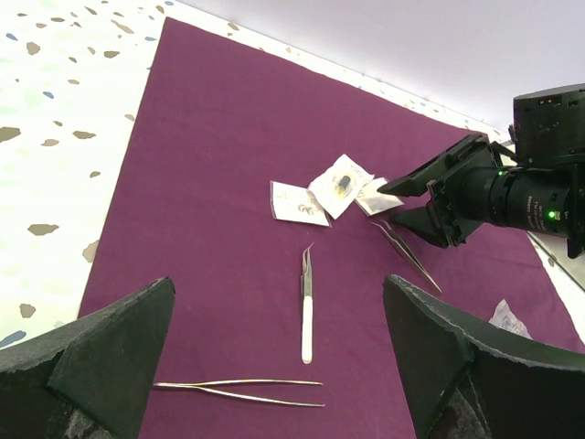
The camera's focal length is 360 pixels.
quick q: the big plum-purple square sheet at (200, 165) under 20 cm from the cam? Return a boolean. False
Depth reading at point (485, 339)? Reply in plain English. The estimated depth of point (485, 339) from the camera is 8.1 cm.
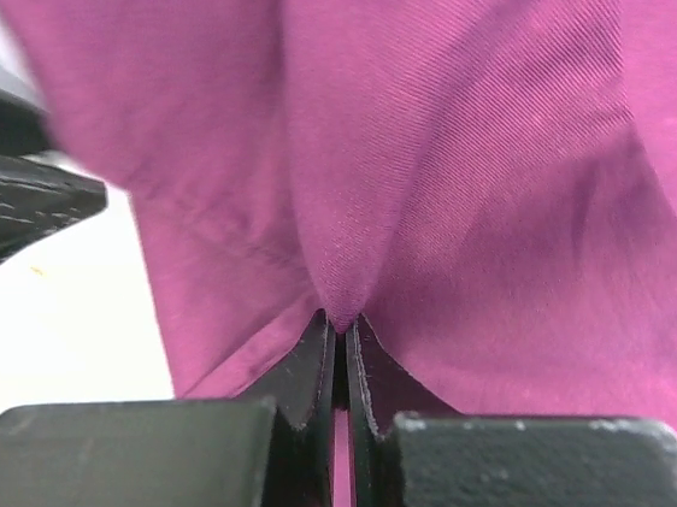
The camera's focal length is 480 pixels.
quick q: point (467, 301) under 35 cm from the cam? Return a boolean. True
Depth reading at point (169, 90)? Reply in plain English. The estimated depth of point (169, 90) from the camera is 12.2 cm.
